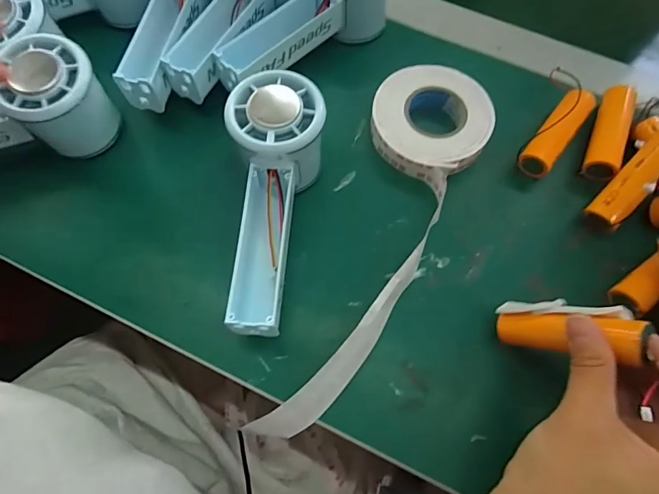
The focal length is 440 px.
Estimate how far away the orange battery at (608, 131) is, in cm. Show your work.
Edge pixels: (624, 84), (597, 179)
Real size ≈ 6.8 cm
Apparent size = sqrt((624 - 597)^2 + (179 - 84)^2) = 99 px
Distance from the camera = focal length * real size / apparent size = 440 * 6.8 / 99 = 30.2 cm
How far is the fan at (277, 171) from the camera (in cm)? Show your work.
Edge pixels: (274, 70), (274, 336)
Real size ≈ 15.7 cm
Apparent size = 336 - 70 = 266 px
Distance from the camera = focal length * real size / apparent size = 440 * 15.7 / 266 = 26.0 cm
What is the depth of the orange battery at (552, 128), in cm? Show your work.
Edge pixels: (586, 90), (526, 174)
Real size ≈ 7.2 cm
Apparent size = sqrt((586 - 526)^2 + (174 - 90)^2) = 103 px
Distance from the camera = focal length * real size / apparent size = 440 * 7.2 / 103 = 30.8 cm
